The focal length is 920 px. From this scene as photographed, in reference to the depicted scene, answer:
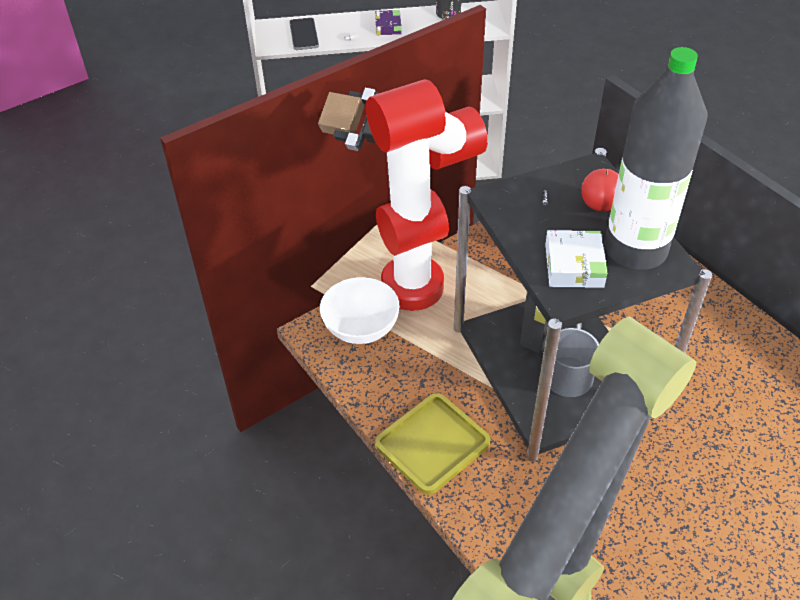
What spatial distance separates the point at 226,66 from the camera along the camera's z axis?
3.395 meters

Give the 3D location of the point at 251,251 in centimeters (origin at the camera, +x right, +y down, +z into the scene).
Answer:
(-31.3, -10.2, 194.7)

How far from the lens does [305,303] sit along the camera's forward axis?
7.107ft

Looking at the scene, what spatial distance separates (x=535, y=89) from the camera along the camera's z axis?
3.272m

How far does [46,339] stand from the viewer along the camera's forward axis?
2.545 metres

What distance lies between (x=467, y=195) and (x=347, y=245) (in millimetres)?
790

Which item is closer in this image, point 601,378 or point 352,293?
point 601,378

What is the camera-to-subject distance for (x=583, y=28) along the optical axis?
3524mm

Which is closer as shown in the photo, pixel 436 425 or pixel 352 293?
pixel 436 425

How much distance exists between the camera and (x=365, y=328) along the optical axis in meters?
1.611

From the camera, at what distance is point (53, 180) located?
2.987 metres

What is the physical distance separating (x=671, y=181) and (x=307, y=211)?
99.0 centimetres

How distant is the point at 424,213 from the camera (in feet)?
4.950

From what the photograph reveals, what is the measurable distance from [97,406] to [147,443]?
0.621 feet

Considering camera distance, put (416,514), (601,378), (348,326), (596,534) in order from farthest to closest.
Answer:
(416,514), (348,326), (596,534), (601,378)

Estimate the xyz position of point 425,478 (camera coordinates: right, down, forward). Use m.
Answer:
(0.039, 0.273, 1.413)

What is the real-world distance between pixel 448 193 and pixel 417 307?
2.192 ft

